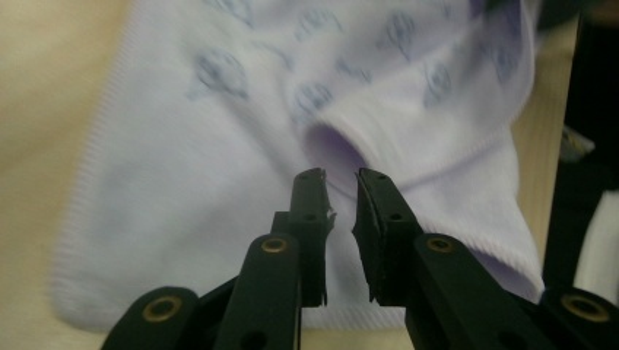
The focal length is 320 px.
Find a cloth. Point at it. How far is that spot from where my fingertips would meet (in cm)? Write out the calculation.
Where the fingertips would meet: pixel (336, 196), depth: about 11.4 cm
Cloth: pixel (264, 89), depth: about 15.2 cm
Forward = object depth - fingertip depth = 15.2 - 11.4 = 3.8 cm
Right of the fingertips: about -3.1 cm
Down from the fingertips: about -4.9 cm
Straight-line distance = sqrt(forward^2 + right^2 + down^2) = sqrt(3.8^2 + (-3.1)^2 + (-4.9)^2) = 6.9 cm
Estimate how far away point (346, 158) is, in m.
0.145
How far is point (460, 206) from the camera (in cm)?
15.3
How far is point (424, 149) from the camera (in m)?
0.165
